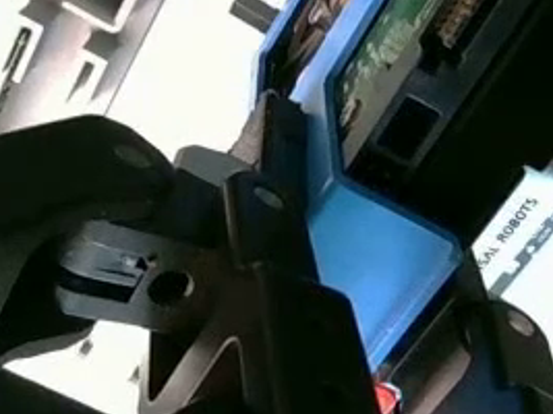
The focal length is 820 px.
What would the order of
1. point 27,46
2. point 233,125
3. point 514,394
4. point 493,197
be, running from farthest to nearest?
1. point 233,125
2. point 27,46
3. point 493,197
4. point 514,394

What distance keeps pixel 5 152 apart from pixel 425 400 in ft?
0.234

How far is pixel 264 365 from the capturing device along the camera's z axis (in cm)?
8.2

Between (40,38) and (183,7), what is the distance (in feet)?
0.252

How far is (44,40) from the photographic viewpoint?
1.455 ft

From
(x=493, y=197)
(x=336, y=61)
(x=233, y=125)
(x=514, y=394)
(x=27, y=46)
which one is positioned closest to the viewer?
(x=514, y=394)

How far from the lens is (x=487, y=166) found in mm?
124

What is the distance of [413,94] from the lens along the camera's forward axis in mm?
122

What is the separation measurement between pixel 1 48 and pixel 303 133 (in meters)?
0.348

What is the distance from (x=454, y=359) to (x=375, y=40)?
0.059 meters

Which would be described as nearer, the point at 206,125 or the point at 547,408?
the point at 547,408

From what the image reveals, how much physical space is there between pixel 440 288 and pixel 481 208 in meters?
0.015

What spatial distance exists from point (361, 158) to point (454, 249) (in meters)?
0.020

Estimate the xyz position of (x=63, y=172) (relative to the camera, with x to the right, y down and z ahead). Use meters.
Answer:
(-0.026, -0.004, 0.099)

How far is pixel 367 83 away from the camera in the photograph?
0.139 metres

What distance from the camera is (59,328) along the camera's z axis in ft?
0.343

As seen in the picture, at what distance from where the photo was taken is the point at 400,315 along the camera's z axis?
133mm

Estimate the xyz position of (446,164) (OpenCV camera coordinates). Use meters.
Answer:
(0.026, -0.006, 0.125)

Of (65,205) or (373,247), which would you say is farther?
(373,247)

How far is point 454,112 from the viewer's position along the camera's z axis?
0.396 feet

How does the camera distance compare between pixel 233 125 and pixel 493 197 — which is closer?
pixel 493 197

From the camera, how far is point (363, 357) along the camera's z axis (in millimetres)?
89

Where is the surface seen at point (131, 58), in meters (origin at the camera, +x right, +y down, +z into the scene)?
(-0.079, -0.081, 0.456)
